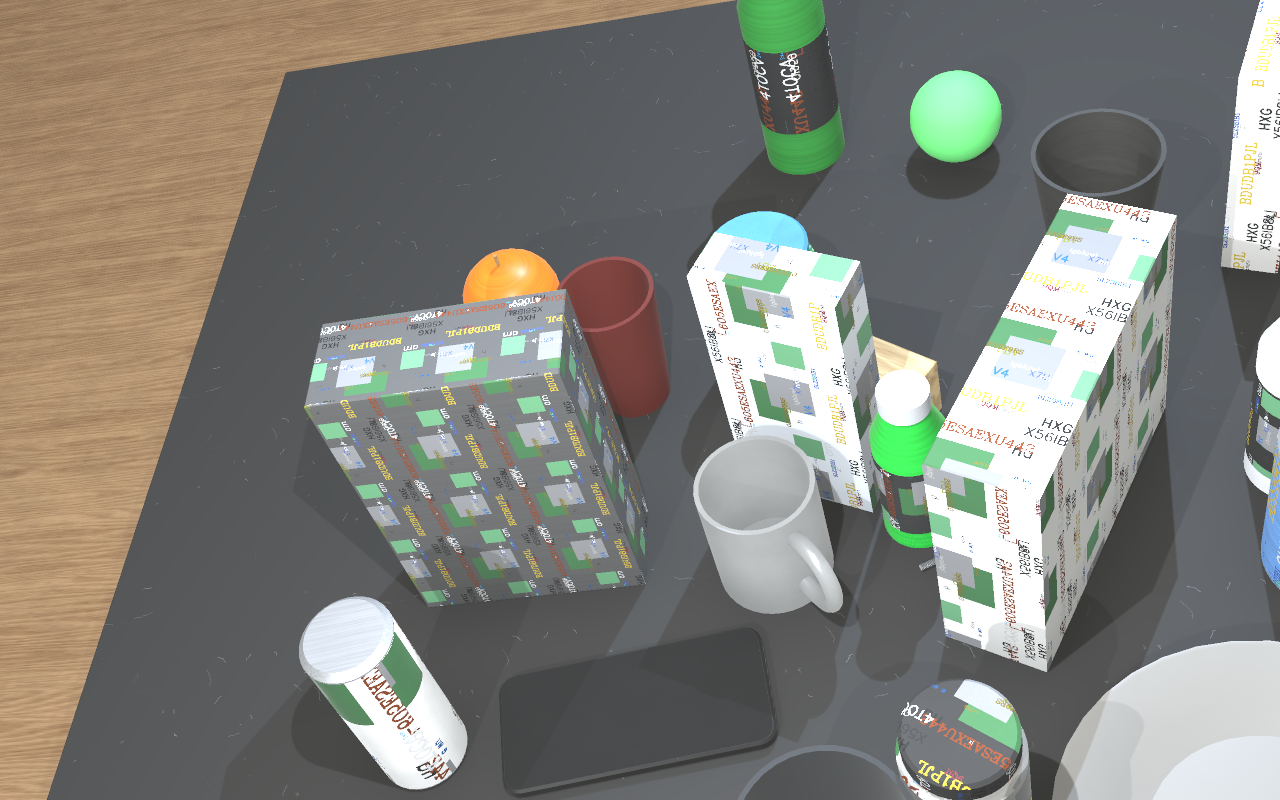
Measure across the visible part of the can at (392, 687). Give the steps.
Physical size: about 5.2 cm
Endpoints: (346, 723), (423, 663)
Apparent size = sqrt((423 - 346)^2 + (723 - 663)^2) = 98 px
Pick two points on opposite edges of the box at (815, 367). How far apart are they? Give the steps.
Physical size: about 9.7 cm
Endpoints: (718, 384), (875, 358)
Apparent size = sqrt((875 - 718)^2 + (384 - 358)^2) = 159 px
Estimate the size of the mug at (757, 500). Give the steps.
Physical size: about 10.8 cm
Endpoints: (743, 437), (783, 612)
Apparent size = sqrt((783 - 743)^2 + (612 - 437)^2) = 180 px
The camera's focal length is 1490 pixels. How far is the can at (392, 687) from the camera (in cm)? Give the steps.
Depth = focal length * physical size / apparent size = 1490 * 5.2 / 98 = 79.1 cm
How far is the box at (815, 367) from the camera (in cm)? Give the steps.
Depth = focal length * physical size / apparent size = 1490 * 9.7 / 159 = 90.9 cm
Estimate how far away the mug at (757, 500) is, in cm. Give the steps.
Depth = focal length * physical size / apparent size = 1490 * 10.8 / 180 = 89.4 cm
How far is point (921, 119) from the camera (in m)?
1.070
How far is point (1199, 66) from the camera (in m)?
1.110
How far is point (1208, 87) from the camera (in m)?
1.094
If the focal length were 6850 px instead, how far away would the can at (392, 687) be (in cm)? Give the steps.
Depth = focal length * physical size / apparent size = 6850 * 5.2 / 98 = 363.5 cm
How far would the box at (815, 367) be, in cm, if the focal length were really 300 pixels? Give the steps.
Depth = focal length * physical size / apparent size = 300 * 9.7 / 159 = 18.3 cm
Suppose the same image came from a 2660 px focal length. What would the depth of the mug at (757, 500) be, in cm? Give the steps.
Depth = focal length * physical size / apparent size = 2660 * 10.8 / 180 = 159.6 cm
